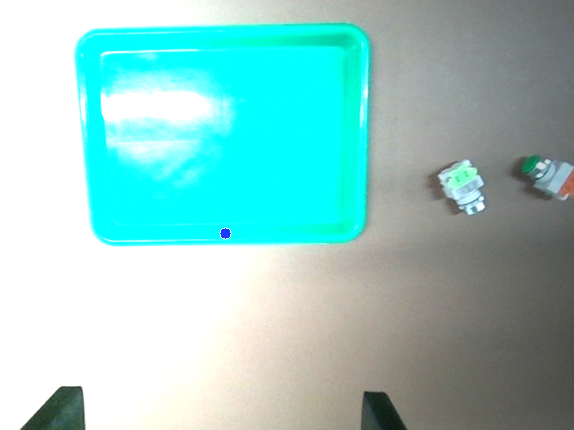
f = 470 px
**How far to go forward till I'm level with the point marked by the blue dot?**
Approximately 0.428 m.

